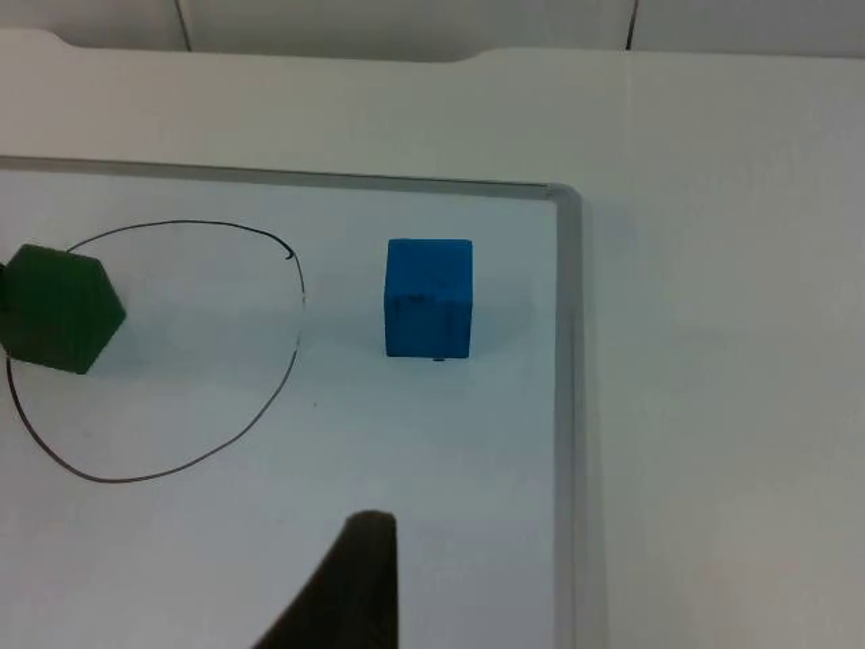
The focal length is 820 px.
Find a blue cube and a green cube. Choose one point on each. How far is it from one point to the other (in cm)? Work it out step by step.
Blue cube: at (429, 299), depth ≈ 45.3 cm
Green cube: at (58, 308), depth ≈ 45.1 cm
Difference across the image ≈ 20.1 cm
Depth difference = 45.3 - 45.1 = 0.2 cm
Distance = √(difference across the image² + depth difference²) = √(20.1² + 0.2²) = 20.1 cm
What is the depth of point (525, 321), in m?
0.511
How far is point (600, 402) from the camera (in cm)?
47.2
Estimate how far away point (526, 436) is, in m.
0.455
